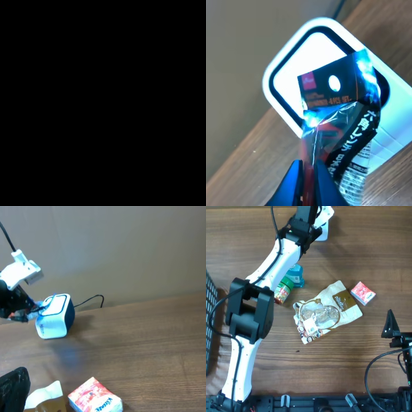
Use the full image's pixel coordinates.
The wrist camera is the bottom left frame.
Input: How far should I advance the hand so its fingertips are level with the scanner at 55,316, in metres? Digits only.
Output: 0.379
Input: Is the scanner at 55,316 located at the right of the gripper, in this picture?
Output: nope
